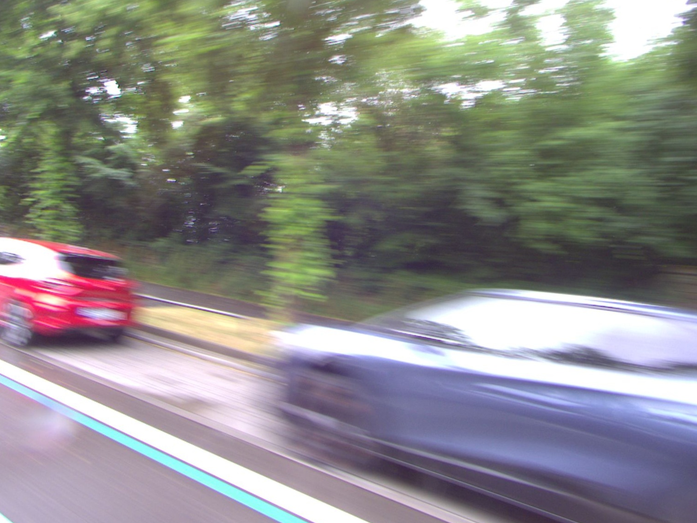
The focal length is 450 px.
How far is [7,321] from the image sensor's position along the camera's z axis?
19.3 ft

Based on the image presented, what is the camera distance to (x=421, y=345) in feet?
10.5

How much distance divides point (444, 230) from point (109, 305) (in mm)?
9215

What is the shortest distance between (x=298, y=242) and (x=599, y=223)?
7003 mm

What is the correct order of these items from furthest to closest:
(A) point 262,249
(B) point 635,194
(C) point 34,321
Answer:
(A) point 262,249, (B) point 635,194, (C) point 34,321

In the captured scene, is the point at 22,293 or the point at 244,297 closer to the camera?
the point at 22,293

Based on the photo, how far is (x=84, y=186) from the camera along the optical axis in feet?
64.1

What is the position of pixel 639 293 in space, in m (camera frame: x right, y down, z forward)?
(6.70, 0.73, 11.02)

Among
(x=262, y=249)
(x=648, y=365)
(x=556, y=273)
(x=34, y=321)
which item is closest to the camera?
(x=648, y=365)

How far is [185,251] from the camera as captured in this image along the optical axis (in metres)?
16.6

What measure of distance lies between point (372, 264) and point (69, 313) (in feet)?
28.4

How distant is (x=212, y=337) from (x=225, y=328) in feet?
2.13

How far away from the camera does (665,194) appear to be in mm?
11121

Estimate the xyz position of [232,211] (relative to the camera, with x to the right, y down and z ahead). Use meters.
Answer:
(-3.96, -1.63, 15.15)

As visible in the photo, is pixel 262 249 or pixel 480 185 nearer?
pixel 480 185

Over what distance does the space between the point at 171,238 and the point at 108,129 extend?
5183 millimetres

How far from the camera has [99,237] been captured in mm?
19386

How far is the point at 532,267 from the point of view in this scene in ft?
43.6

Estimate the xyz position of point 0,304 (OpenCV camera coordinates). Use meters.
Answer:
(-4.87, 0.57, 6.01)

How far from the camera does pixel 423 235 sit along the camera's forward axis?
12413 millimetres

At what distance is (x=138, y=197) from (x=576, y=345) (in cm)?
1882

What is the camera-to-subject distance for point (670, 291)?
1006 cm

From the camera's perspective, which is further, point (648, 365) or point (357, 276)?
point (357, 276)
